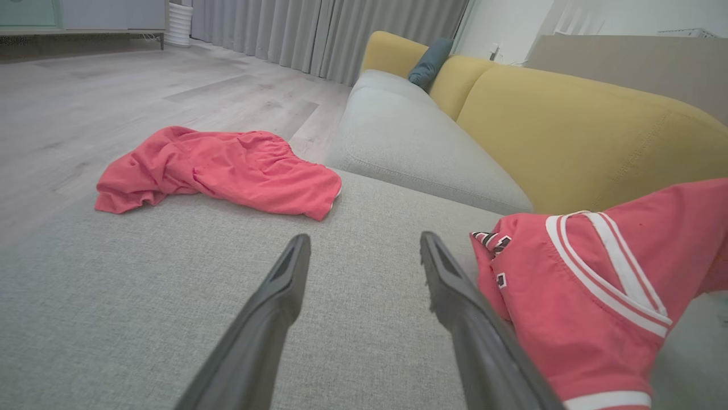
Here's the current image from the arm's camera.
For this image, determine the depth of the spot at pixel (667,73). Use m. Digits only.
0.807

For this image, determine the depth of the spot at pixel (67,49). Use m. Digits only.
1.727

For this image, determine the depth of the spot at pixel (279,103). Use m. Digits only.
2.020

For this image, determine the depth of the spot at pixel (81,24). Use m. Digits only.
1.586

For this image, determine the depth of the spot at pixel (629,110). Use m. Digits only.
0.609

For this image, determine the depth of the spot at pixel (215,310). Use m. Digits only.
0.205

